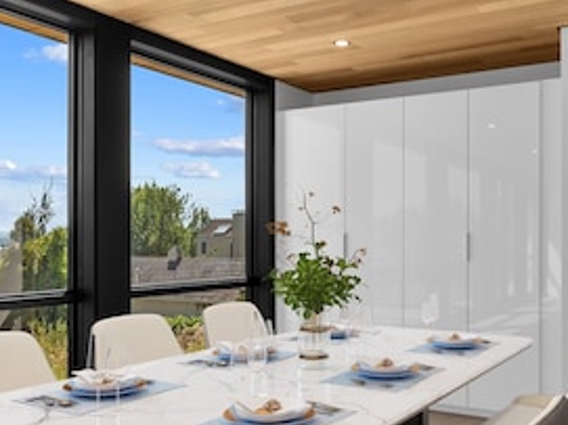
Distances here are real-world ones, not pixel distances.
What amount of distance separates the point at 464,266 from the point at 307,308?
2.21 metres

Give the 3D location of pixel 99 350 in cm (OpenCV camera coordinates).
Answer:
(-73, 56, 280)

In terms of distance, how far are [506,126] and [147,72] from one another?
234 centimetres

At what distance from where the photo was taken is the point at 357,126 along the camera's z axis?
5.03 meters

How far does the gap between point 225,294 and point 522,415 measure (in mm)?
2860

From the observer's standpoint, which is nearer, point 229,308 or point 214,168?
point 229,308

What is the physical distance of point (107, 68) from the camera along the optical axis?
13.4 ft

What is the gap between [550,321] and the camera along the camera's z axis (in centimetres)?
415

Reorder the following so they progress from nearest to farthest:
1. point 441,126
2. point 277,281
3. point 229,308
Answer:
point 277,281 → point 229,308 → point 441,126

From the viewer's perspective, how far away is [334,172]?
203 inches

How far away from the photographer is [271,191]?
5470 millimetres

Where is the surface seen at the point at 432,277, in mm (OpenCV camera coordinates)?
(1029, 450, 4635)

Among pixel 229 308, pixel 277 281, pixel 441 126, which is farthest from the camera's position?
pixel 441 126

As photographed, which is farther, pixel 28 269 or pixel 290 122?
pixel 290 122

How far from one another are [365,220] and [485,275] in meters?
0.98

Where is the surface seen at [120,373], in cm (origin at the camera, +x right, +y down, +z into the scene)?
(-53, 54, 231)

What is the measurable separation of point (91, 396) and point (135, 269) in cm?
229

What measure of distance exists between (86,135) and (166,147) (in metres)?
0.81

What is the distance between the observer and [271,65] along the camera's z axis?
513 centimetres

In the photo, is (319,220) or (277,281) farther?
(319,220)

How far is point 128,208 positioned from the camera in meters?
4.13

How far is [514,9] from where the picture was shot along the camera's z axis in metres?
3.73

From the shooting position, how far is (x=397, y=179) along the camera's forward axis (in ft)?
15.8
